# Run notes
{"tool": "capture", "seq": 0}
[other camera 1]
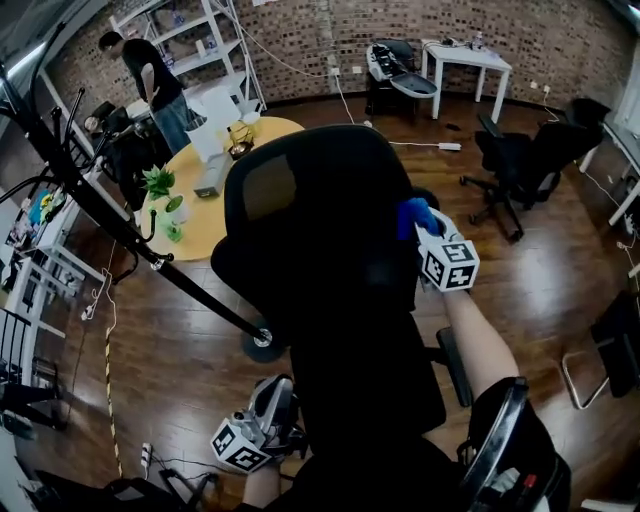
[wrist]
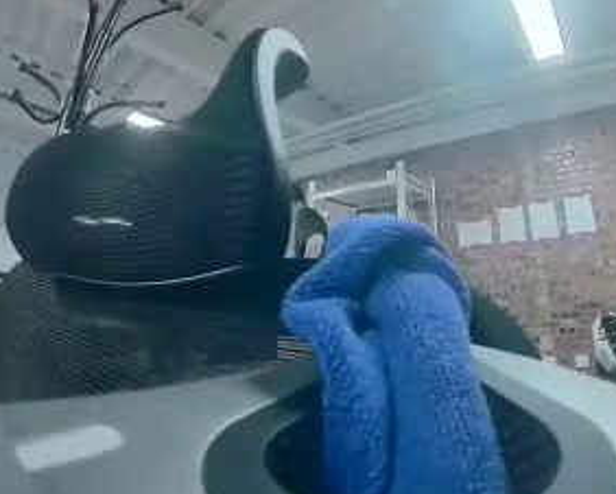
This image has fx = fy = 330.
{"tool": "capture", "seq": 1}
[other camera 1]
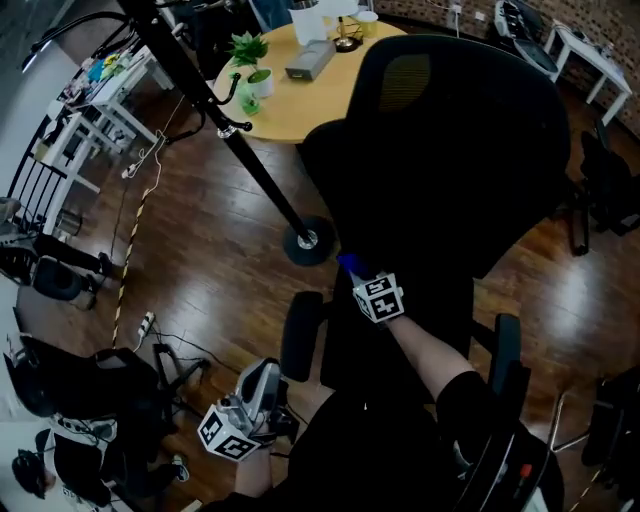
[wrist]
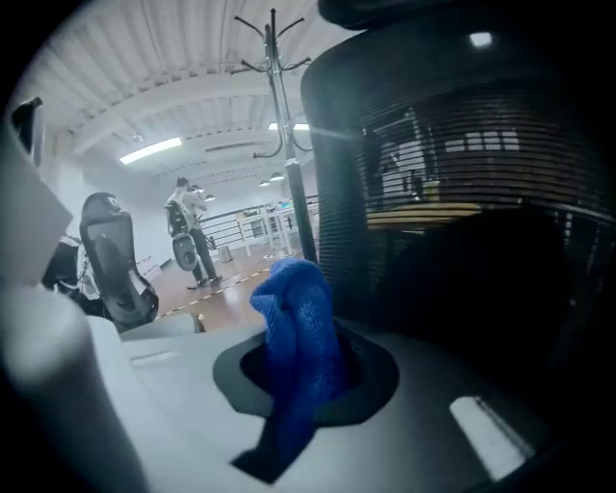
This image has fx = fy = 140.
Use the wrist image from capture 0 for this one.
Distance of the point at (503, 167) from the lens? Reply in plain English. 2.24m, roughly.
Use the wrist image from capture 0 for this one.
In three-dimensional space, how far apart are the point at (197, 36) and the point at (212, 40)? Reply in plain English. Looks like 0.14m.
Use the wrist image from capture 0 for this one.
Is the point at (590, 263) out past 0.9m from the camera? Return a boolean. True
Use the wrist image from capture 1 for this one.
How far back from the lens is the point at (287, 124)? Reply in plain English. Looks like 0.40m.
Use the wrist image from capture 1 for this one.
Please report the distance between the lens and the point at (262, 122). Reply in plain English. 2.81m from the camera.
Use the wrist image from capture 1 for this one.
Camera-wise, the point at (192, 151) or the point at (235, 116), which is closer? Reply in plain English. Looks like the point at (235, 116).
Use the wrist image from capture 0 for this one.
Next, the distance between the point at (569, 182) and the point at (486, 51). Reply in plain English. Straight line: 1.24m.
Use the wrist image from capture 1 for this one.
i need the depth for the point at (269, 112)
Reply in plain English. I'd estimate 2.43m.
